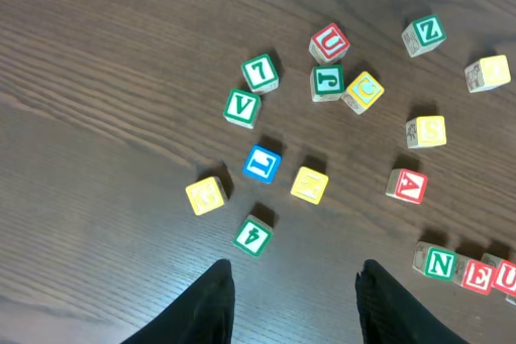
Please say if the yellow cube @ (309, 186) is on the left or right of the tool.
Right.
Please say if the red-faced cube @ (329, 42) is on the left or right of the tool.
Right.
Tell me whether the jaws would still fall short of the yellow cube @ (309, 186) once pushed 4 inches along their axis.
Yes.
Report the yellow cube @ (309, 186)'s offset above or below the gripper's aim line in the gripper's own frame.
3.7 inches down.
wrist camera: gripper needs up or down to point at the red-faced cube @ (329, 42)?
Up.
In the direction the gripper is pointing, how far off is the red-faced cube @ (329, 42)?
11.3 inches.
